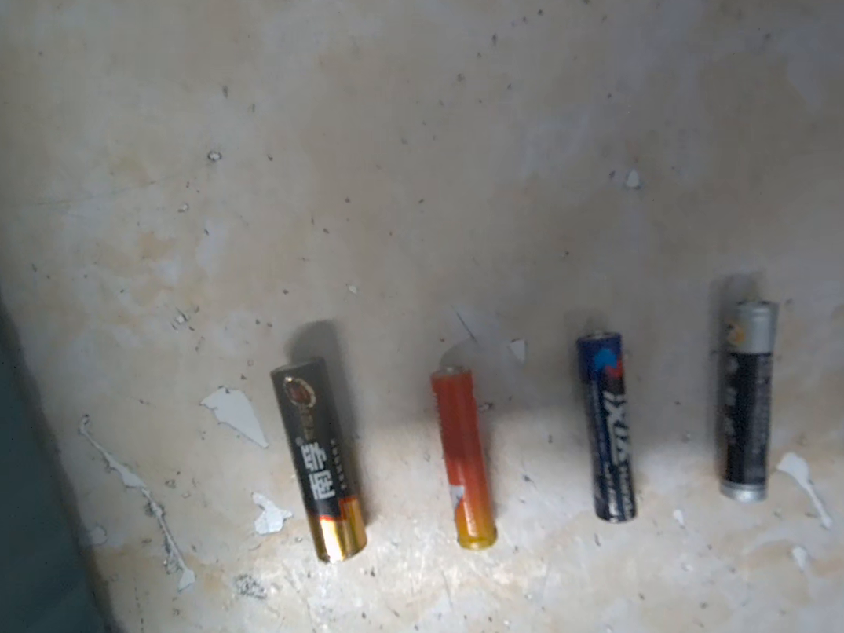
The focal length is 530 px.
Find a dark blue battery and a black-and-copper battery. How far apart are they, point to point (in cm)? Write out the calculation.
Dark blue battery: at (599, 348), depth ≈ 11.9 cm
Black-and-copper battery: at (306, 400), depth ≈ 12.9 cm
Offset across the image ≈ 6.8 cm
Depth offset = 12.9 − 11.9 = 1.0 cm
Distance = √(offset across the image² + depth offset²) = √(6.8² + 1.0²) = 6.9 cm
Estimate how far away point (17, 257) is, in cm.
14.8
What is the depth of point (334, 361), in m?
0.139
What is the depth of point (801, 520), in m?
0.129
